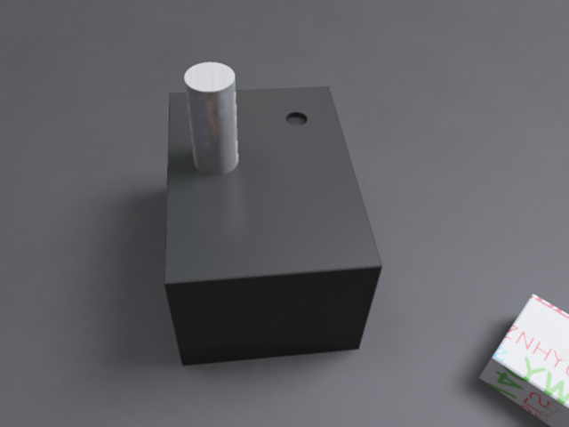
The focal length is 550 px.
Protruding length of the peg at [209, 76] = 4.4 cm
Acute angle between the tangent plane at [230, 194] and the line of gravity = 90 degrees
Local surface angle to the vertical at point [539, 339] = 90 degrees
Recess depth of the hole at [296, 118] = 0.3 cm
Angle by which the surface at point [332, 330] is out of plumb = 0 degrees
